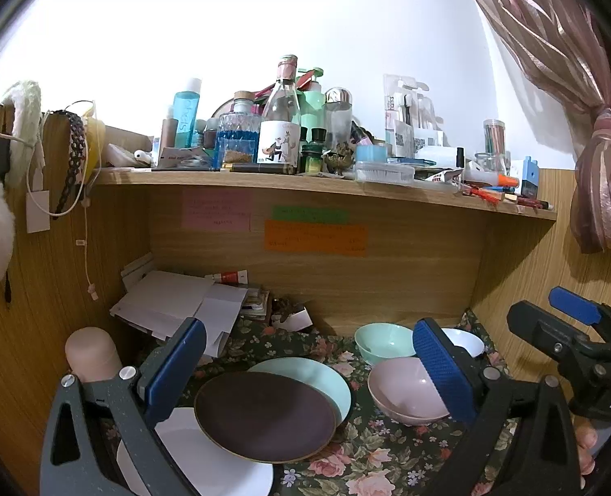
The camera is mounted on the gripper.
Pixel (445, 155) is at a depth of 13.1 inches.
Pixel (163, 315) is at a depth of 13.1 inches.
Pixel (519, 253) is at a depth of 15.0 inches.
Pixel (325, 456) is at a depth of 9.6 inches.
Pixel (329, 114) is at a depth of 13.7 inches.
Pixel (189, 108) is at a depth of 12.7 inches.
